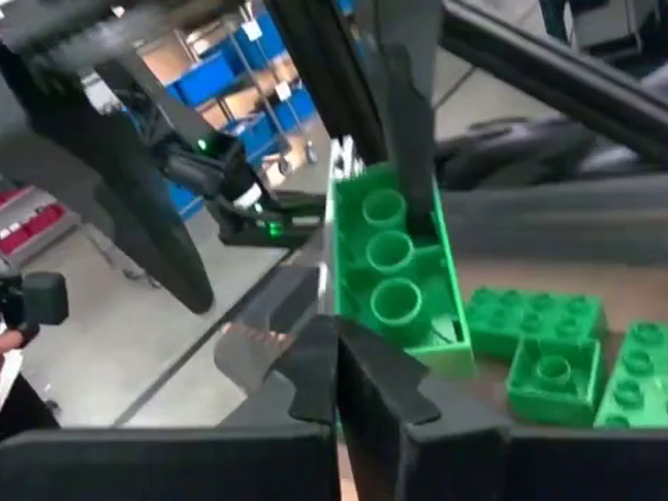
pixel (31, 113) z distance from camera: 103 mm
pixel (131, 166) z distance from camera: 137 mm
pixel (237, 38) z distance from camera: 2841 mm
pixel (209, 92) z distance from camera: 2820 mm
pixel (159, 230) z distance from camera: 134 mm
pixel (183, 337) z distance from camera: 1971 mm
